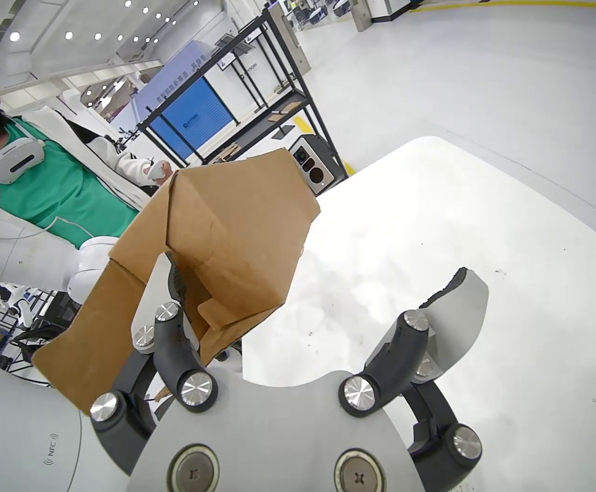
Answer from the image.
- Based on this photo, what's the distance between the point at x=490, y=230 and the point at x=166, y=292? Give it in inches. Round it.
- 17 in.
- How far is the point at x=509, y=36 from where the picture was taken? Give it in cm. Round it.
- 150 cm.
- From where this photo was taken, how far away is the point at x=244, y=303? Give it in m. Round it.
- 0.14 m.
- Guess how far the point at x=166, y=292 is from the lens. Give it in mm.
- 96 mm.
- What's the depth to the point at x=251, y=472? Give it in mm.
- 44 mm.
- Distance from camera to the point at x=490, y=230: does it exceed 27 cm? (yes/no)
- Yes.
